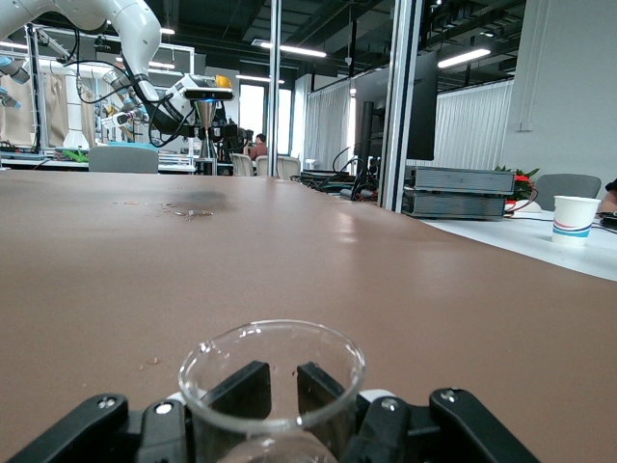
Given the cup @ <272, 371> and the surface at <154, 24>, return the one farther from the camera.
the surface at <154, 24>
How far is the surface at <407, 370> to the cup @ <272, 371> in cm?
11.4 cm
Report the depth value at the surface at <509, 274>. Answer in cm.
42.4 cm
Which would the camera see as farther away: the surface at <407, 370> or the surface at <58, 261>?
the surface at <58, 261>
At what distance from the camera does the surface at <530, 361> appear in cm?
23.7 cm
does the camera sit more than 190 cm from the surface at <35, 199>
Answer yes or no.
no
